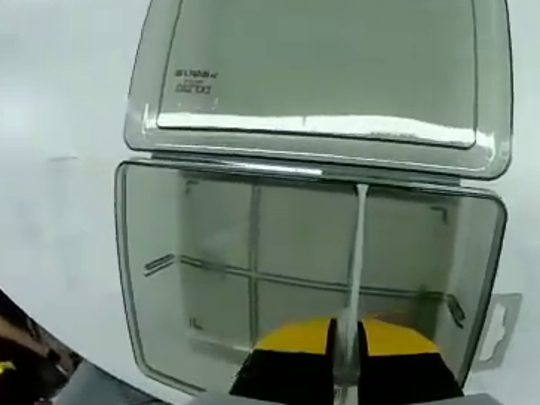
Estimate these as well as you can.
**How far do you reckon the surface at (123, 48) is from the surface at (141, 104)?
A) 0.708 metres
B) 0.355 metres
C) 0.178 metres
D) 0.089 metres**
D

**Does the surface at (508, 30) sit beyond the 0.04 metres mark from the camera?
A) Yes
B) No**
A

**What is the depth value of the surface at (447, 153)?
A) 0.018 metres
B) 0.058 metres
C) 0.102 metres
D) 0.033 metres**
C

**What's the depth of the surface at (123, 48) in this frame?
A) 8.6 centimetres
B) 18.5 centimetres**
B

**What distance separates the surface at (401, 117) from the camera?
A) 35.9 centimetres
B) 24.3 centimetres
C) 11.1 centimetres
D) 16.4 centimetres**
C

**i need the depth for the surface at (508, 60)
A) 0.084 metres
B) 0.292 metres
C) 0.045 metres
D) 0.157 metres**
A

